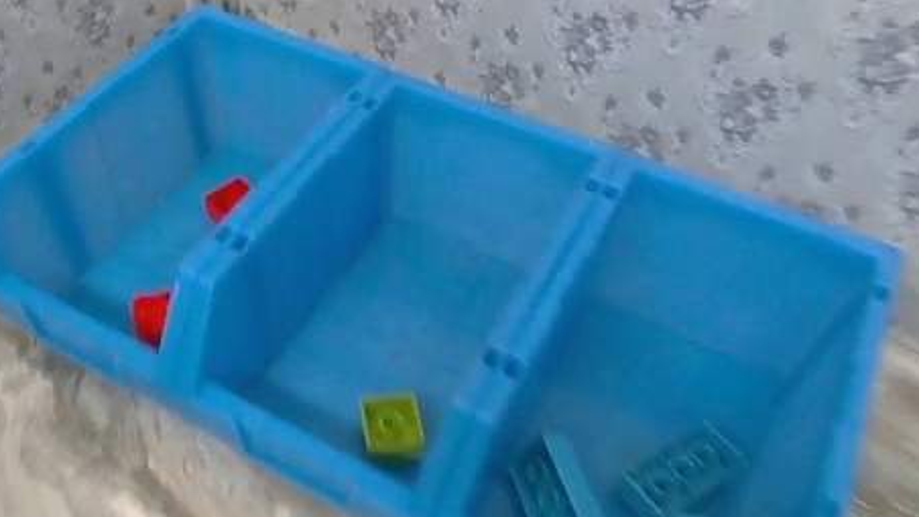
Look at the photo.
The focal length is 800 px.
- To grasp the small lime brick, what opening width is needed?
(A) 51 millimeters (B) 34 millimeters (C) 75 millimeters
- B
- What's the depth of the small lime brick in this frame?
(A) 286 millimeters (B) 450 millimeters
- B
